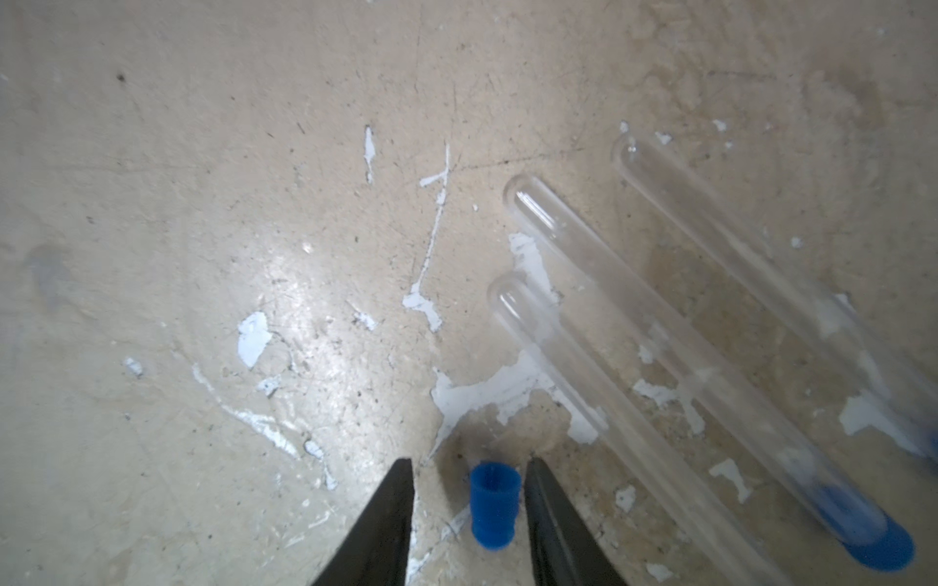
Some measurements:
**Question:** Gripper pointing at the blue stopper at column 493, row 479 with under 1 inch of offset from its axis?
**Answer:** Yes

